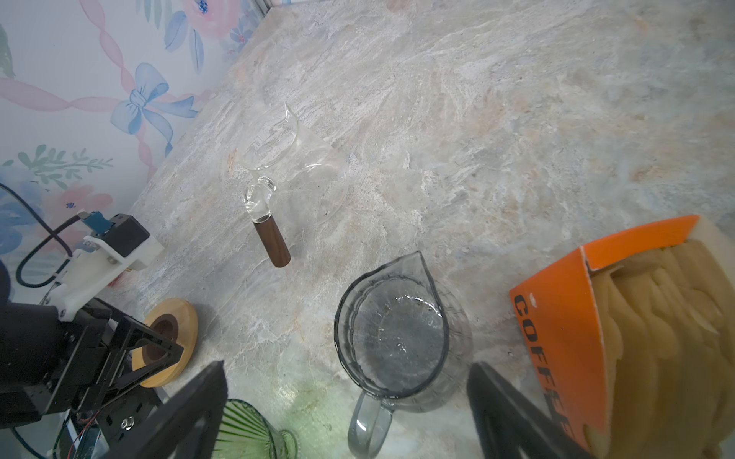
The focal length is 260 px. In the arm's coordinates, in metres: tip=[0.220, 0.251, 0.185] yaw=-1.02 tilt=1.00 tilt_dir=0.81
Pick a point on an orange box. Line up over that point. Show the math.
Orange box: at (557, 318)
Spot straight below the gripper: (412, 373)
Error right in the image ≈ 0.102 m
Error up in the image ≈ 0.029 m
Image right, in the arm's axes = (cos(yaw), sin(yaw)) = (cos(-1.02), sin(-1.02)) = (0.523, -0.852)
Image up, in the arm's axes = (-sin(yaw), cos(yaw)) = (0.852, 0.523)
Move = error right · image right + error up · image up = 0.102 · (0.523, -0.852) + 0.029 · (0.852, 0.523) = (0.078, -0.072) m
Goal = tip + move = (0.220, 0.251) + (0.078, -0.072) = (0.298, 0.179) m
Length of the move = √(0.078² + (-0.072)²) = 0.106 m
Lined up before moving (within 0.02 m)? 0.106 ≥ 0.02, so no
